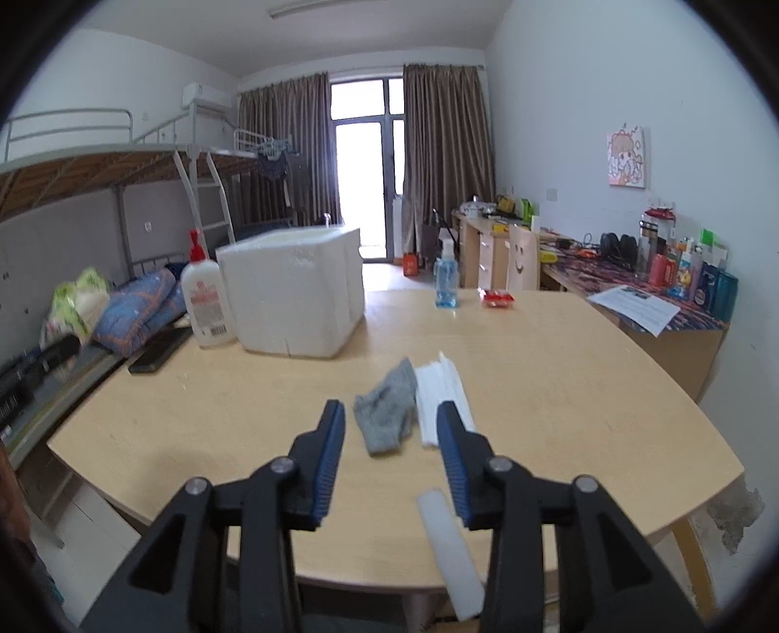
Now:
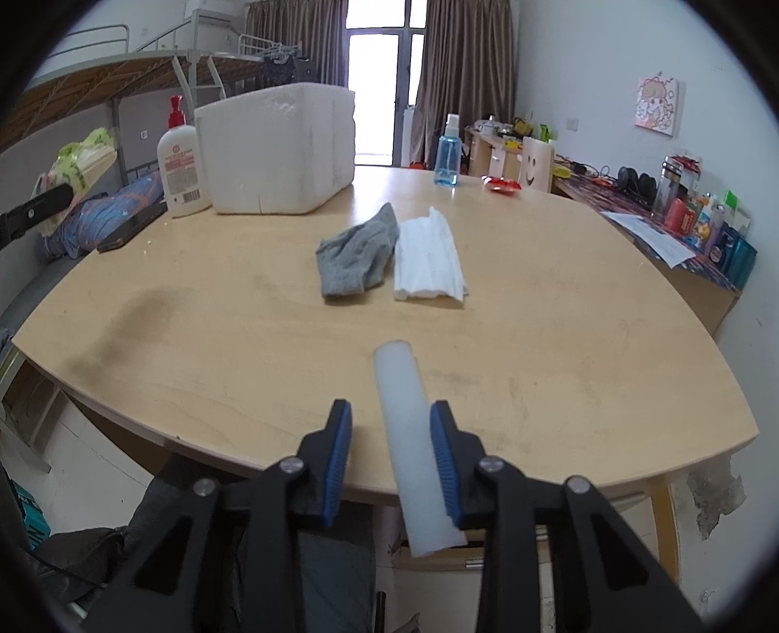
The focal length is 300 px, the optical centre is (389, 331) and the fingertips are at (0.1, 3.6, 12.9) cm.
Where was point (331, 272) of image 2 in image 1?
[372, 432]
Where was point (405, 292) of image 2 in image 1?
[431, 443]
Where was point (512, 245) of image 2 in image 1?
[511, 373]
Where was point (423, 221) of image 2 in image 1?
[436, 369]
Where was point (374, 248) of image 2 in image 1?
[403, 409]
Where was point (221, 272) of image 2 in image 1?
[270, 424]
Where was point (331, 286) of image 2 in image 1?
[374, 445]
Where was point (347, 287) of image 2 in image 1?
[388, 446]
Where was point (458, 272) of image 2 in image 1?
[470, 418]
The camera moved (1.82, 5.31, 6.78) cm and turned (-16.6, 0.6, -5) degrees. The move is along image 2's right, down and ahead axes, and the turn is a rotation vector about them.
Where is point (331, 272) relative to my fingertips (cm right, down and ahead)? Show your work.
Same point in image 1: (372, 432)
Lens distortion: too large to triangulate
Estimated depth: about 21.1 cm
Right of the camera: about -4.2 cm
Down from the camera: about -4.3 cm
From the fingertips = (right, down, depth) - fingertips = (-4.2, -4.3, 21.1) - (0.1, 3.6, 12.9) = (-4.3, -7.9, 8.2) cm
Would closing now pinch that exact spot? no
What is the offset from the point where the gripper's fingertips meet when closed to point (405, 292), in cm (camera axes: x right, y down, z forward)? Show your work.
Same point in image 1: (431, 443)
Lens distortion: too large to triangulate
Estimated depth: about 20.5 cm
Right of the camera = (x - centre x) * depth / focal length = (405 - 389) * 20.5 / 300 = 1.1 cm
Down from the camera = (y - centre y) * depth / focal length = (292 - 331) * 20.5 / 300 = -2.7 cm
From the fingertips = (right, down, depth) - fingertips = (1.1, -2.7, 20.5) - (0.1, 3.6, 12.9) = (1.0, -6.3, 7.6) cm
Would closing now pinch that exact spot? no
